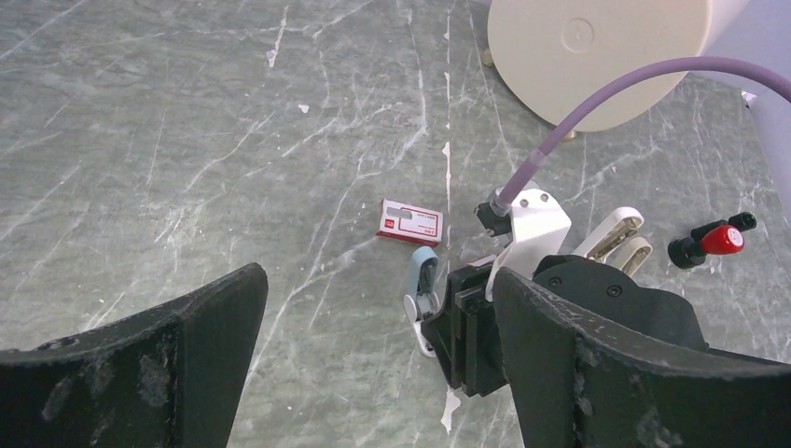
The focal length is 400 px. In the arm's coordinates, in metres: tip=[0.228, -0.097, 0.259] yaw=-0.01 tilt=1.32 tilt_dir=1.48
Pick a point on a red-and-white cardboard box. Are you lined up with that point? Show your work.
Red-and-white cardboard box: pixel (410, 223)
Where the gripper would land, going straight down: (304, 351)
Offset right in the image ≈ 0.097 m
Offset up in the image ≈ 0.134 m
Image right, in the arm's axes = (cos(yaw), sin(yaw)) = (cos(-0.01), sin(-0.01)) = (1.000, -0.010)
Image up, in the arm's axes = (-sin(yaw), cos(yaw)) = (0.010, 1.000)
Move = offset right × image right + offset up × image up = 0.097 × (1.000, -0.010) + 0.134 × (0.010, 1.000) = (0.098, 0.133) m
New position = tip + move = (0.228, -0.097) + (0.098, 0.133) = (0.326, 0.036) m
Distance to move = √(0.098² + 0.133²) = 0.165 m
Lined up (within 0.02 m)? 0.165 ≥ 0.02, so no
